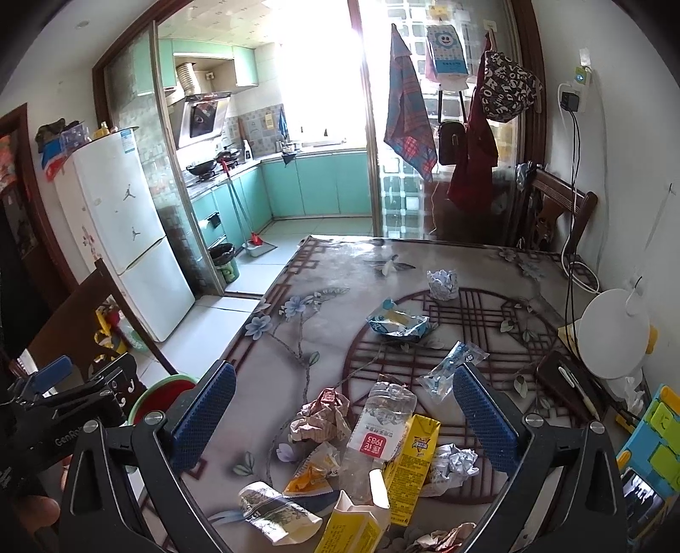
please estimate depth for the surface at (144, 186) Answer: Roughly 126.7 centimetres.
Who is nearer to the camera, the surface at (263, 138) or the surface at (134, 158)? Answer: It looks like the surface at (134, 158) is nearer.
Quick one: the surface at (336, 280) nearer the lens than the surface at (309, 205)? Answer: Yes.
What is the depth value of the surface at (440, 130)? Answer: Looks like 85.9 centimetres.
